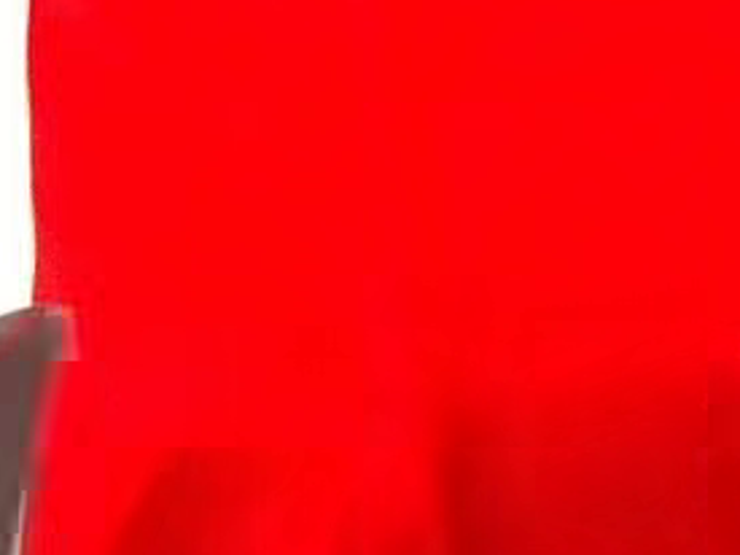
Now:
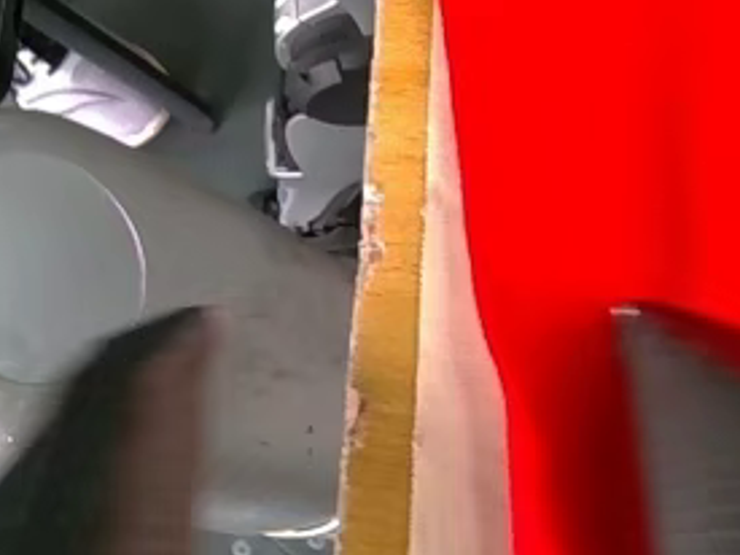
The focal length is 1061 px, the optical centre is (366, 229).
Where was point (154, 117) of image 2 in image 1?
hidden
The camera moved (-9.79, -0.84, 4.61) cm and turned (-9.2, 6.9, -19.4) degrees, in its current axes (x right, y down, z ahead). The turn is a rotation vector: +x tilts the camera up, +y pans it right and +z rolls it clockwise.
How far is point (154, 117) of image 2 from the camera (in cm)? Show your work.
Same point in image 1: hidden, so can't triangulate
Depth ≈ 91.8 cm
